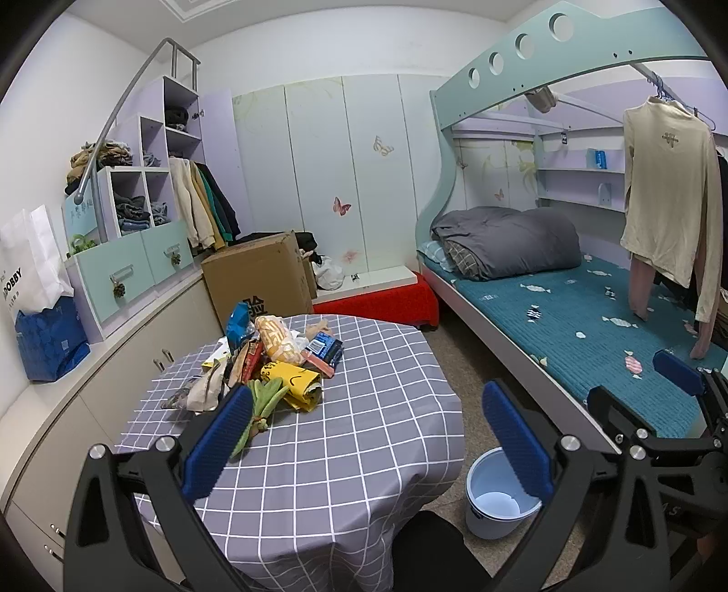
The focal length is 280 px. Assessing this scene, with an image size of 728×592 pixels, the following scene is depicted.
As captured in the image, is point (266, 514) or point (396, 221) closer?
point (266, 514)

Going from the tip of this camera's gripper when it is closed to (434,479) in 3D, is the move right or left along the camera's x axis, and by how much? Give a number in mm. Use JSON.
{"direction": "right", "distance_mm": 82}

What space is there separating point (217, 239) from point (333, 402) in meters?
1.307

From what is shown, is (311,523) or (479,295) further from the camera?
(479,295)

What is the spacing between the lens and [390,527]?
0.847 ft

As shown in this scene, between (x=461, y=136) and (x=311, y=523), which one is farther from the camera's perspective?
(x=461, y=136)

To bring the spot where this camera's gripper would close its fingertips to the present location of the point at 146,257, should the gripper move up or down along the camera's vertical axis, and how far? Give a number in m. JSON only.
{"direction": "up", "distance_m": 0.225}

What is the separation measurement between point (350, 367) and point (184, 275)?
114.0 cm

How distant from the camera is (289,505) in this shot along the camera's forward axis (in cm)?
23.0

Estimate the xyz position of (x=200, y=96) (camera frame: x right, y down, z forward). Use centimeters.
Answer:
(-114.4, -143.6, 125.6)

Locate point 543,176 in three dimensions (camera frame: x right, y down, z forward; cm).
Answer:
(146.7, -106.7, 180.8)

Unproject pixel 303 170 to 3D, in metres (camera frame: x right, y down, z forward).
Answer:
(-0.424, -0.900, 1.684)

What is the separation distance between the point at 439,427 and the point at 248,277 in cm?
112.1

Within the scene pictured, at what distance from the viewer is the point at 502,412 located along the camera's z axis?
91mm

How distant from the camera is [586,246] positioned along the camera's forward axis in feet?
5.100

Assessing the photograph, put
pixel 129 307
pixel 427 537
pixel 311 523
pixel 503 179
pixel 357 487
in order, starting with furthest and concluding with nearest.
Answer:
pixel 503 179 → pixel 129 307 → pixel 427 537 → pixel 357 487 → pixel 311 523

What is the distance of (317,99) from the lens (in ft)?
4.923

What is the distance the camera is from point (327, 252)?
1920 millimetres

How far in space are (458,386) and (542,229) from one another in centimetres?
100.4

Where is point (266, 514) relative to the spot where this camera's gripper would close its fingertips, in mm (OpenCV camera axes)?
(-104, 184, 87)

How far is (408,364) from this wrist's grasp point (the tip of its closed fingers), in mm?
316

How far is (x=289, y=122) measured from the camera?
1.539 metres

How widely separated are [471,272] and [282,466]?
4.405ft

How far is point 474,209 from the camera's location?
181.0cm

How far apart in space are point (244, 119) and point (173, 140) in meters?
0.543

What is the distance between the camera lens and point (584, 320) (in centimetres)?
88.1

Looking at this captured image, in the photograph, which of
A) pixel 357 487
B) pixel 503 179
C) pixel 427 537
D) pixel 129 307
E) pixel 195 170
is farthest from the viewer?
pixel 503 179
